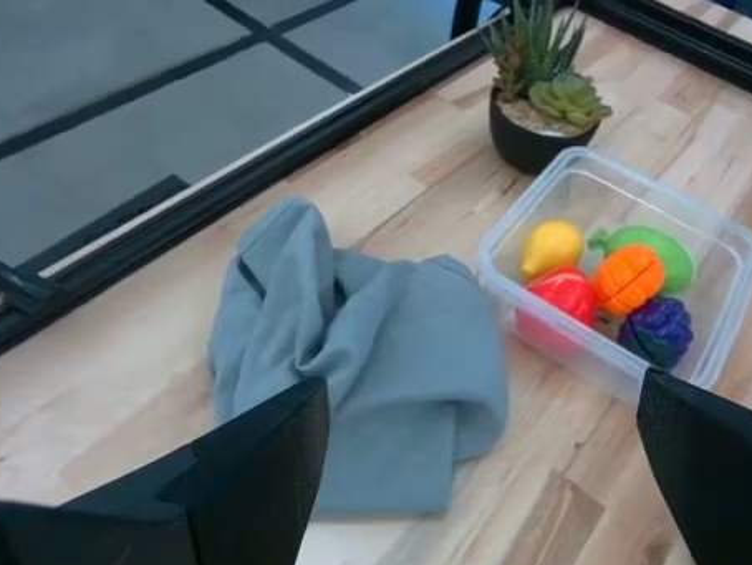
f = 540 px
In the camera's frame, moving the grey cloth seen at column 350, row 317 to where the purple fruit seen at column 655, row 333 is takes 19.8 cm to the right, 1.3 cm down and 5.2 cm forward.
To bring the orange toy pumpkin to the horizontal middle of the image, push it to the left.
